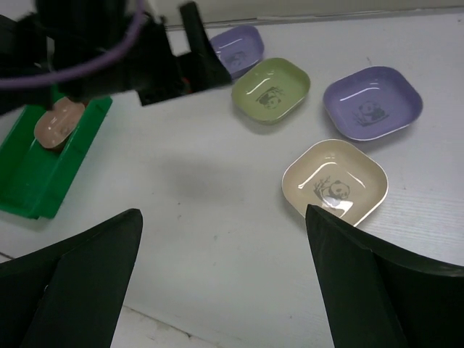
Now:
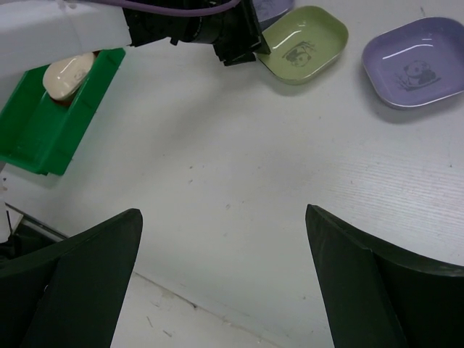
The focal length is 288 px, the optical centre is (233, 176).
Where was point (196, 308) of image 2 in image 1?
[190, 337]
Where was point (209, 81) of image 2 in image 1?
[191, 124]
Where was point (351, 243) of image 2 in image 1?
on the gripper
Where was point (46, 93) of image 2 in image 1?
[35, 141]
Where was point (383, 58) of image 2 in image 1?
[340, 100]
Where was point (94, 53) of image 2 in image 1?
[84, 104]
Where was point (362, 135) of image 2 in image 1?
[329, 166]
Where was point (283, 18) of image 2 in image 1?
[254, 68]
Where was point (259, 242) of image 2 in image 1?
[246, 268]
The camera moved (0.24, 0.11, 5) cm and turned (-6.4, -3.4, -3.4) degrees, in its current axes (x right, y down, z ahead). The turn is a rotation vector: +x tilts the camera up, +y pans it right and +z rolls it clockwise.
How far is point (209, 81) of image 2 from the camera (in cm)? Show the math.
In image 1: (191, 124)
Lens distortion: small
Without the rotation = (191, 124) rotated by (6.4, 3.4, 3.4) degrees = (212, 88)
Parallax in y = 88 - 81 = 7 px, too small to triangulate
Estimated depth: about 57.9 cm
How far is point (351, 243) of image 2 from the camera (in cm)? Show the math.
In image 1: it moves with the camera, so can't triangulate
Estimated depth: about 9.3 cm
